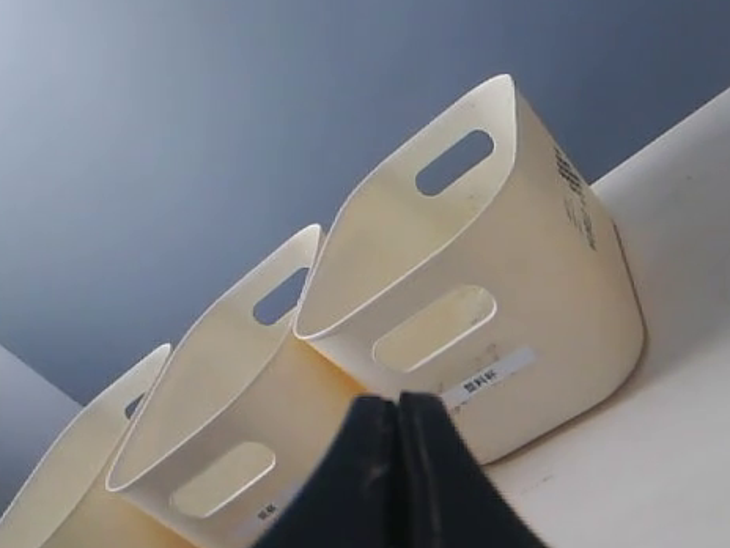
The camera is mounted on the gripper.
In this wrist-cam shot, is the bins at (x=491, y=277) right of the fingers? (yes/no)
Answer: yes
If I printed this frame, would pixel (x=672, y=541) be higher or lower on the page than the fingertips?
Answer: lower
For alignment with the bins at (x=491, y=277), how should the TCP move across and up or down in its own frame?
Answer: 5.1 cm right / 8.8 cm down
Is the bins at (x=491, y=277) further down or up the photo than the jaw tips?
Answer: up
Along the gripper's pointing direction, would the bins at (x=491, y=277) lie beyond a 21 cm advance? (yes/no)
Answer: yes
